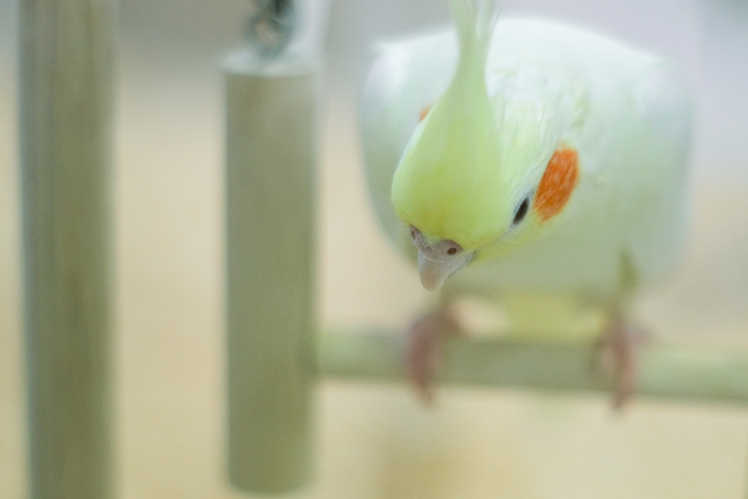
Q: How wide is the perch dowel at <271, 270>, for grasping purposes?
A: 18 mm
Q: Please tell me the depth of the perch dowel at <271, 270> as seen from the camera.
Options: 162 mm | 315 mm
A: 315 mm
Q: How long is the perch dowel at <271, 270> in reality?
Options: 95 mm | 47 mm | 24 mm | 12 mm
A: 95 mm
